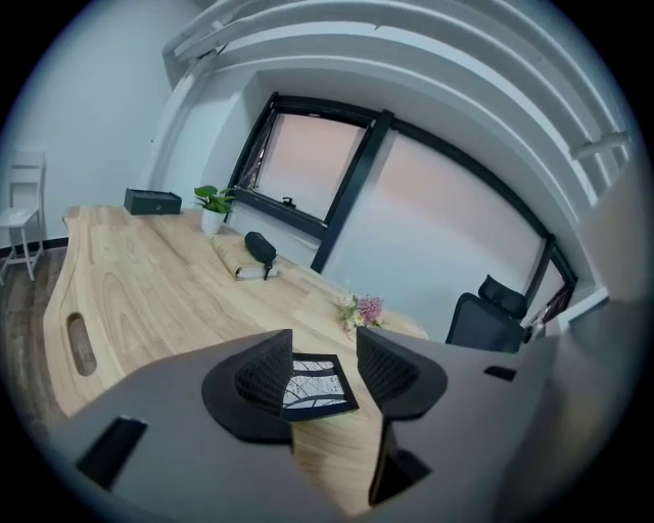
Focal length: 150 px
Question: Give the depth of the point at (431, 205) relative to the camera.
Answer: 0.837 m

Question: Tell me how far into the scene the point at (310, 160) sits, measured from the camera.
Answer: 1.000 m

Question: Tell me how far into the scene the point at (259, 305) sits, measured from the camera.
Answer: 0.336 m

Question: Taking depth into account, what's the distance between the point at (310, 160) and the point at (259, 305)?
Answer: 1.054 m

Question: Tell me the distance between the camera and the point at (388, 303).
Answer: 0.997 m

